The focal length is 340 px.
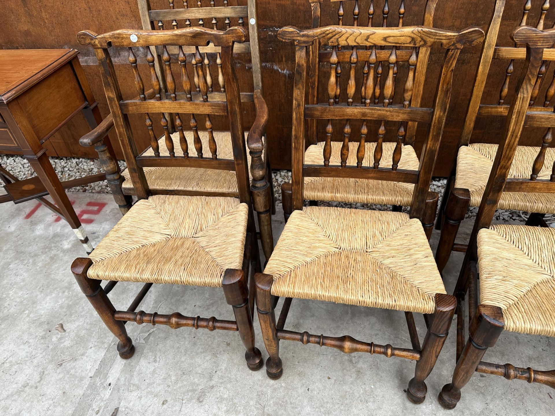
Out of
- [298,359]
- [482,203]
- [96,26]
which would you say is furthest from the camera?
[96,26]

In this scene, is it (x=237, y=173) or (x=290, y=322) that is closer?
(x=237, y=173)

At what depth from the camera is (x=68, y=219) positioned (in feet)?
6.13

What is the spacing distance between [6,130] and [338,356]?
1806mm

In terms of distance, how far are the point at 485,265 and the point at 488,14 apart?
1.38 meters

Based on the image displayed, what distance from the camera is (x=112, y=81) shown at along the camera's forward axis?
1.25m

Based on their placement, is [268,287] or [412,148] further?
[412,148]

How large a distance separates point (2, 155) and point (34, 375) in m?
2.39

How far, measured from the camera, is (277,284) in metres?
1.12

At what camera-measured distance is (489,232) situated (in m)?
1.26

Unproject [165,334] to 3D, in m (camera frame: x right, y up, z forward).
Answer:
(-0.53, -0.60, 1.63)

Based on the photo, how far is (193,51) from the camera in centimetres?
159

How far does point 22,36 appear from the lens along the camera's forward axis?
2246 millimetres

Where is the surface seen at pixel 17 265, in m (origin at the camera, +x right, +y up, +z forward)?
(-1.53, -0.34, 2.03)

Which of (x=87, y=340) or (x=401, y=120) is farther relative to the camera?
(x=87, y=340)

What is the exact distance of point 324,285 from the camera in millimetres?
1107

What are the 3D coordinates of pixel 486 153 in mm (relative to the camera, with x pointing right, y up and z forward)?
(1010, 263, 1666)

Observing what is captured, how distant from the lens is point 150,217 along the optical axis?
1430mm

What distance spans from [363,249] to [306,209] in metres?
0.30

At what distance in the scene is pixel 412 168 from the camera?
1.53 m

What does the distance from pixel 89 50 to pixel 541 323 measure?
2.67 meters

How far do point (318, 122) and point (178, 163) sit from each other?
110 centimetres

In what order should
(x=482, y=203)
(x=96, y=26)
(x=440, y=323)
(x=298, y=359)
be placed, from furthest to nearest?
1. (x=96, y=26)
2. (x=298, y=359)
3. (x=482, y=203)
4. (x=440, y=323)
